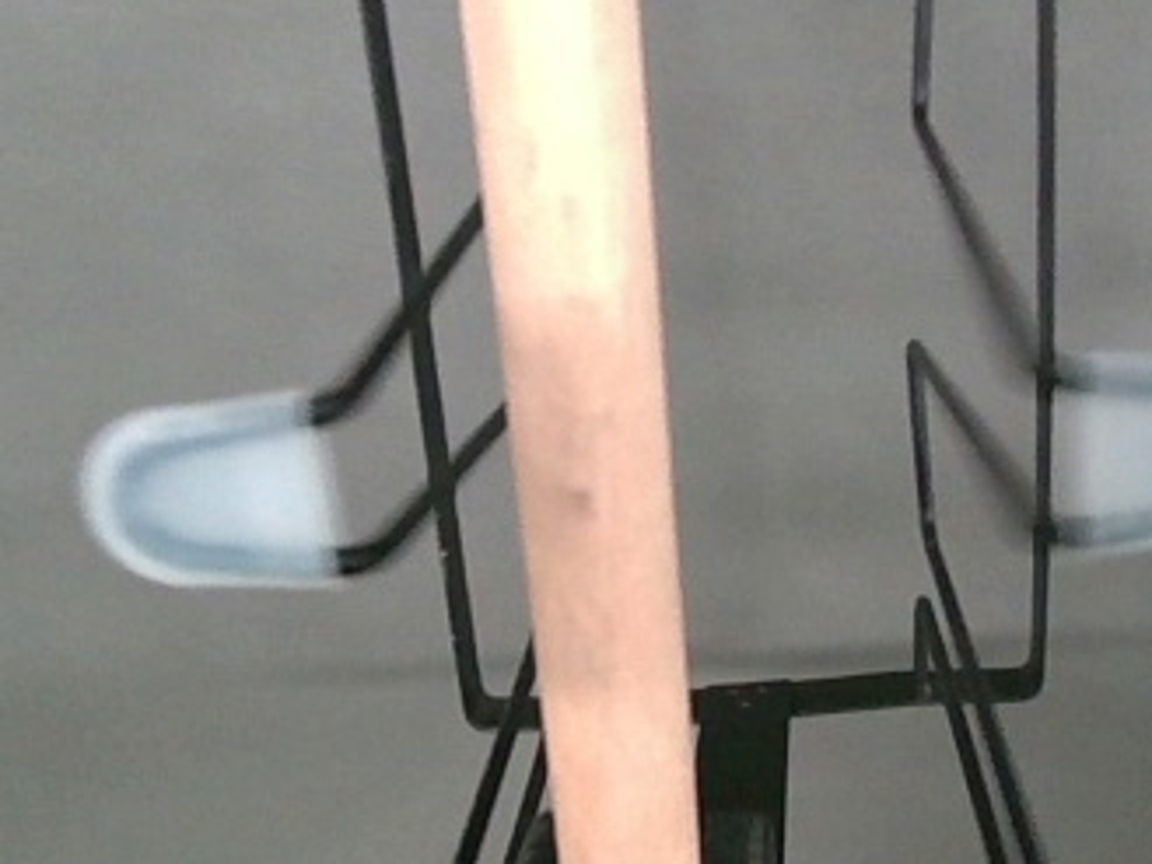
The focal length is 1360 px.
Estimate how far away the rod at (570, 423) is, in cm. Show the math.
True size ≈ 1.4 cm
Edges: (508, 431), (668, 413)
Size in pixels = √((668 − 508)² + (431 − 413)²) = 161 px
Distance from the camera = focal length × true size ÷ size in pixels = 1360 × 1.4 ÷ 161 = 11.8 cm
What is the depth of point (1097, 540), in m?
0.443
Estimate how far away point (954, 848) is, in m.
0.466
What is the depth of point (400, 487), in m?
0.428
